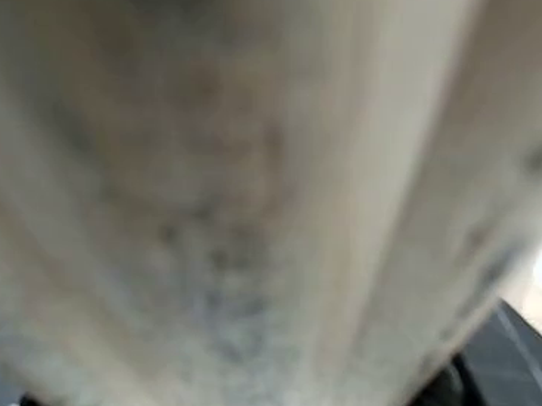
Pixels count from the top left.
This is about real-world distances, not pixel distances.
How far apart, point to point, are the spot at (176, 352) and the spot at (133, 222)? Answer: Approx. 1.9cm.
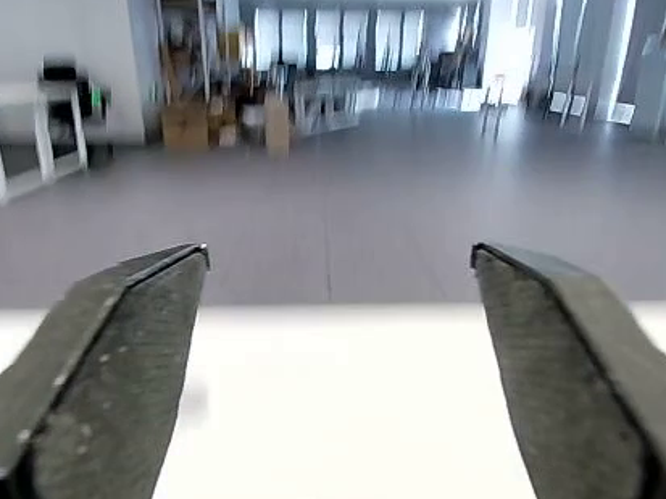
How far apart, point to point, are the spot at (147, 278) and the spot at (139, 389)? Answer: Approx. 1.7cm.
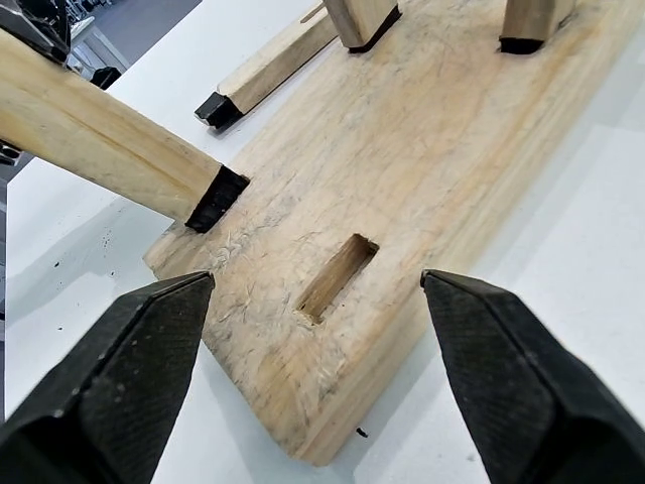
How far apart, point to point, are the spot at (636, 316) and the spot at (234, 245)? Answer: Approx. 15.3cm.
